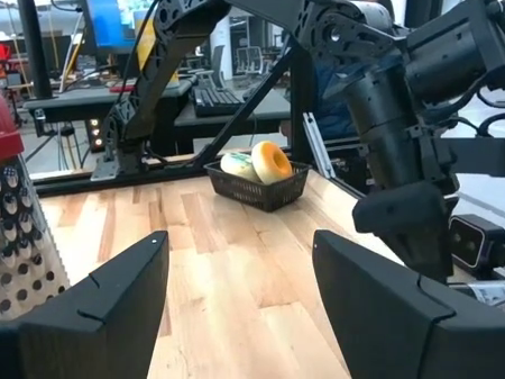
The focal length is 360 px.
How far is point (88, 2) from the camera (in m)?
0.945
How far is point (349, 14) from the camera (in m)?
0.341
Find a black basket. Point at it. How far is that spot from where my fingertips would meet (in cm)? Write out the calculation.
Where the fingertips would meet: pixel (243, 243), depth ≈ 11.0 cm
Black basket: pixel (256, 188), depth ≈ 56.0 cm
Ahead = object depth − fingertip depth = 56.0 − 11.0 = 45.0 cm
Right of the fingertips ≈ 6.2 cm
Down from the fingertips ≈ -0.6 cm
Distance = √(ahead² + right² + down²) = √(45.0² + 6.2² + (-0.6)²) = 45.4 cm
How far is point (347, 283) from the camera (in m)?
0.086
